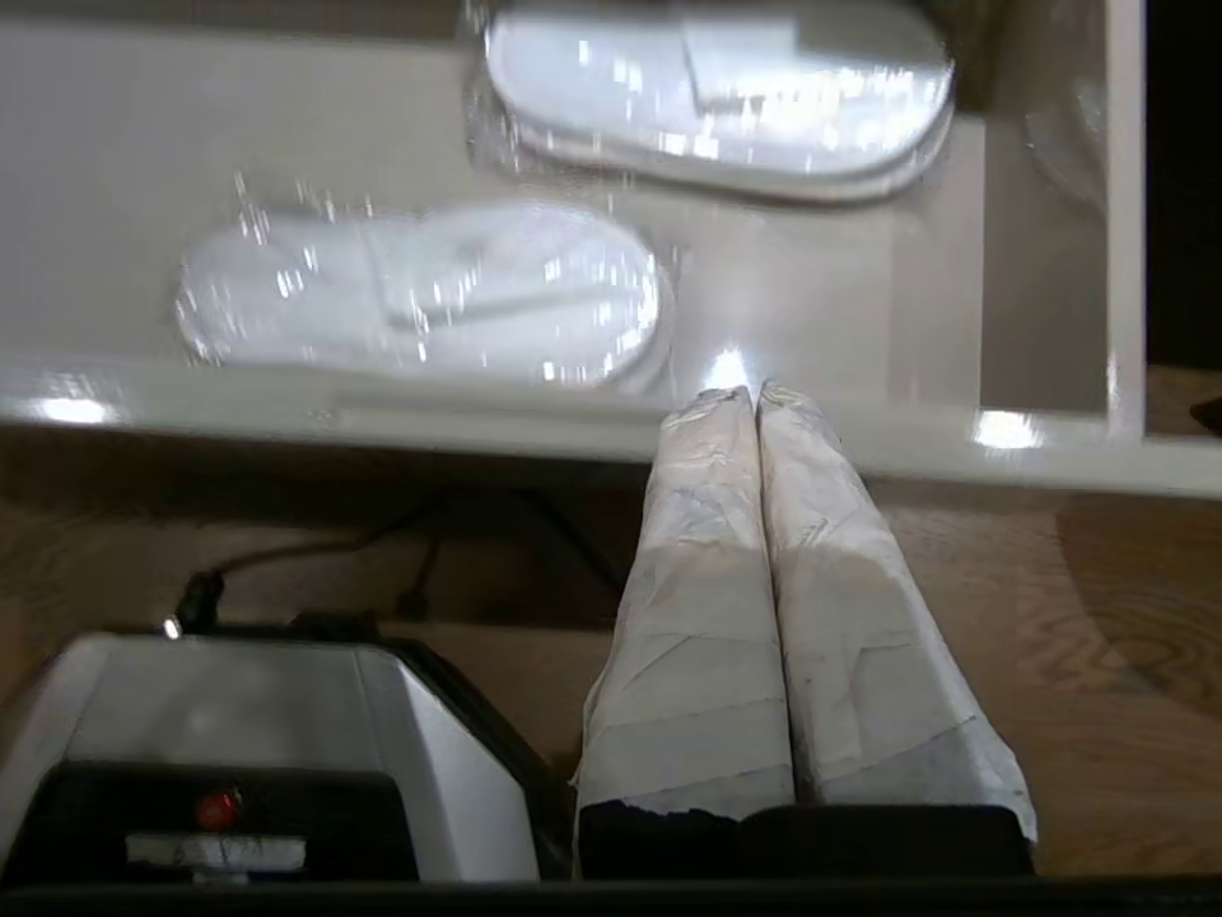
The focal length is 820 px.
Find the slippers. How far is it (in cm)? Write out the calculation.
Pixel: (424, 299)
Opposite edges: (181, 270), (668, 303)
Apparent size = sqrt((668 - 181)^2 + (303 - 270)^2) = 488 px
Real size ≈ 27.4 cm
Depth = focal length * real size / apparent size = 820 * 27.4 / 488 = 46.0 cm
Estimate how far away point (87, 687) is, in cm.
58.9
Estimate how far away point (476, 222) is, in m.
0.455
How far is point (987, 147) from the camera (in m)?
0.471
